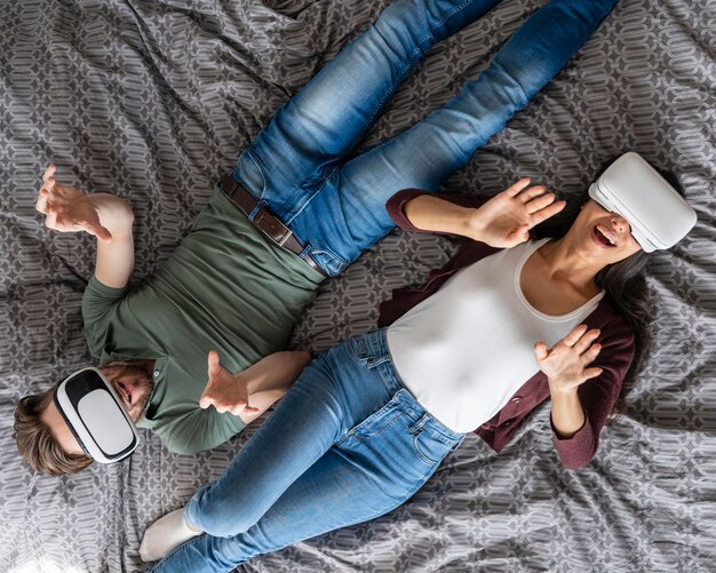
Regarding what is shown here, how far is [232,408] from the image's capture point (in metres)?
1.33

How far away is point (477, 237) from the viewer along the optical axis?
1.37 meters

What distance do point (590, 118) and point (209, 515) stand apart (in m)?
1.20

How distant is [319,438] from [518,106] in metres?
0.85

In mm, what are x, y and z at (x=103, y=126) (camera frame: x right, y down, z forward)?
(-654, -412, 1860)

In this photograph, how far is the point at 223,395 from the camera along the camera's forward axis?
1.33 meters

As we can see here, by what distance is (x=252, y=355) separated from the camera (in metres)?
1.68

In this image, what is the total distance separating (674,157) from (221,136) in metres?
1.07

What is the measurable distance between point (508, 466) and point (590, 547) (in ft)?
0.79

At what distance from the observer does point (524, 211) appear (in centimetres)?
129

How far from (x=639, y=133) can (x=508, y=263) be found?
0.44 metres

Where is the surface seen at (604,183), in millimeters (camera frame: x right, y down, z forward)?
(463, -193, 1358)

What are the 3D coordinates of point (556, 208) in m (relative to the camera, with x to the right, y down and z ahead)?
(0.35, -0.14, 1.26)

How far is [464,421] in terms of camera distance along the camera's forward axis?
4.88ft

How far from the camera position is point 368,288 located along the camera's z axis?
1.75 m

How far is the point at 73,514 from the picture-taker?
69.9 inches

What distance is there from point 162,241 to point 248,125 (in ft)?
1.21

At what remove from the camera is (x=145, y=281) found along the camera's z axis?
175 cm

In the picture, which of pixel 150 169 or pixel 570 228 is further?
pixel 150 169

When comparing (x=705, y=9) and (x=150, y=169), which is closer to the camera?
(x=705, y=9)
